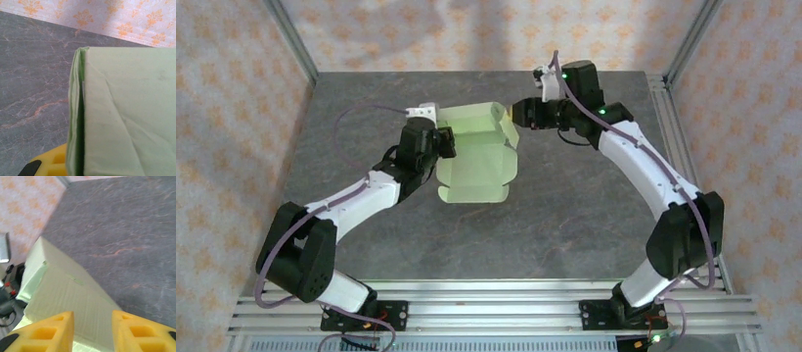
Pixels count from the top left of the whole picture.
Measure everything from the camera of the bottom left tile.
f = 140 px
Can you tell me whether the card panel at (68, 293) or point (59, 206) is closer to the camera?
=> Closer: the card panel at (68, 293)
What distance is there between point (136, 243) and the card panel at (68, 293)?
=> About 30.8 centimetres.
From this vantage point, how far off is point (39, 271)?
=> Close to 11.6 centimetres.
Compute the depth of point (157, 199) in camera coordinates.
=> 39.3 centimetres from the camera.
